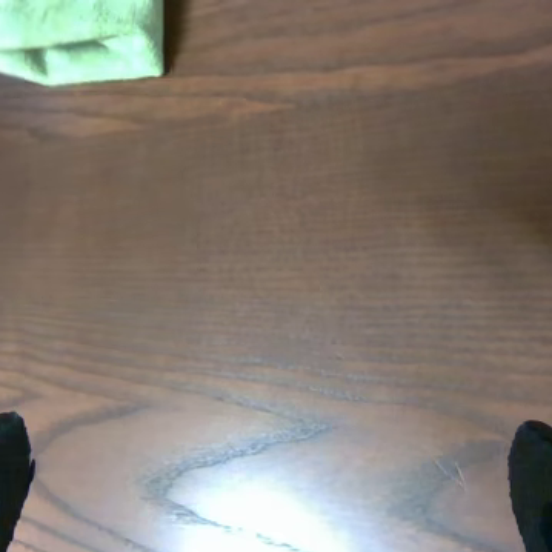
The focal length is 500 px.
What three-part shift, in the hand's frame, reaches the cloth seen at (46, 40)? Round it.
left by 14 centimetres / up by 8 centimetres / forward by 26 centimetres
